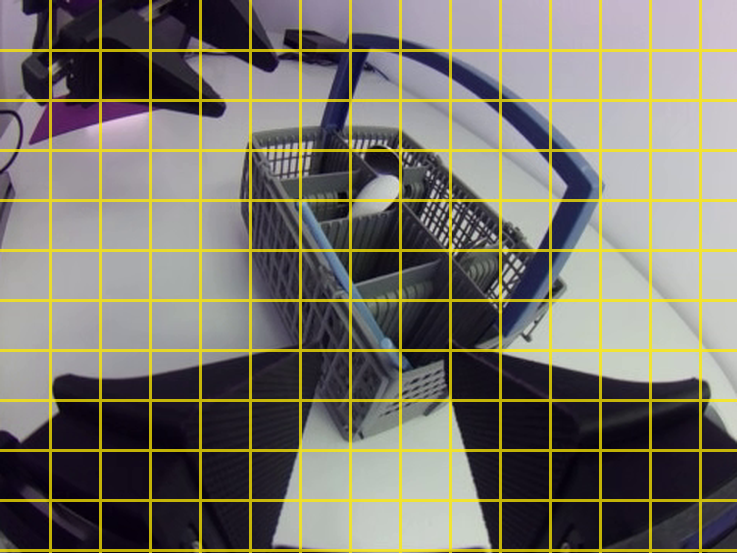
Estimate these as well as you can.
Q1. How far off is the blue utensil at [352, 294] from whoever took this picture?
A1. 16.4 cm

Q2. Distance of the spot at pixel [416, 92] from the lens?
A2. 82.4 cm

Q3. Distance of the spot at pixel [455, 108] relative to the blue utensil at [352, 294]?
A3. 74.9 cm

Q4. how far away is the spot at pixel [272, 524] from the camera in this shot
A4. 8.0 cm

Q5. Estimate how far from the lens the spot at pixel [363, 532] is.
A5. 18.3 cm

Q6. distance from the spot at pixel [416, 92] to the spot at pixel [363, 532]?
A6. 92.1 cm

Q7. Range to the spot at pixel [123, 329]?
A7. 23.3 cm

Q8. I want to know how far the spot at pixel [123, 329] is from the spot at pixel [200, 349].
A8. 7.2 cm

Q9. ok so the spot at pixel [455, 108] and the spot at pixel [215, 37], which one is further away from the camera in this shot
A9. the spot at pixel [455, 108]

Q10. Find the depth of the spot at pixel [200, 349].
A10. 24.5 cm

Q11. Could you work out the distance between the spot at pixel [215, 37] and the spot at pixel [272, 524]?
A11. 24.6 cm

